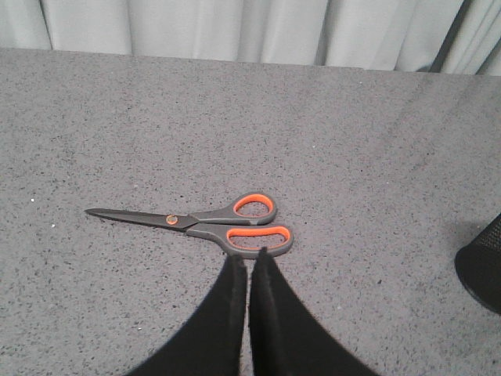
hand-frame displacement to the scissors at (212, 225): left by 3.4 cm / down by 10.8 cm / forward by 23.5 cm
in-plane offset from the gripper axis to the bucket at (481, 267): right by 22.8 cm / down by 14.8 cm
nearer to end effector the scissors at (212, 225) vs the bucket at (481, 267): the scissors
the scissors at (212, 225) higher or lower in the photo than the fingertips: higher
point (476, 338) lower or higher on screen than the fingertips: lower
